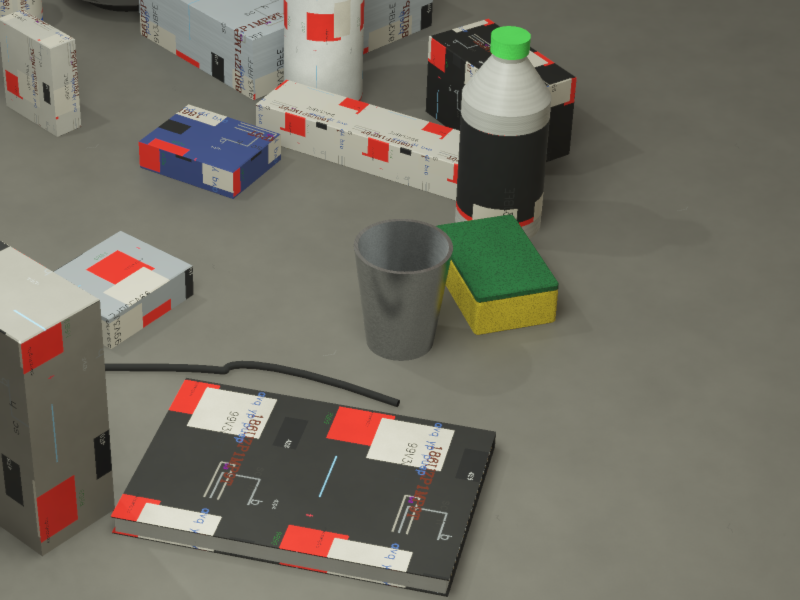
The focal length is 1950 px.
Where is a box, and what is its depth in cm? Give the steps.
Location: (40, 72)
Endpoints: (35, 17), (44, 128)
Span in the image = √((44 − 35)² + (128 − 17)²) = 111 px
Actual span ≈ 9.4 cm
Distance = focal length × actual span / span in the image = 1950 × 9.4 / 111 = 165.1 cm
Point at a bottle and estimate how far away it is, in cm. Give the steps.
Location: (504, 135)
Endpoints: (497, 215), (512, 26)
Span in the image = √((512 − 497)² + (215 − 26)²) = 190 px
Actual span ≈ 15.0 cm
Distance = focal length × actual span / span in the image = 1950 × 15.0 / 190 = 153.9 cm
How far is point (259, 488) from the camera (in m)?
1.28
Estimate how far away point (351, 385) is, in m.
1.39
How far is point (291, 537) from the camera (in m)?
1.24
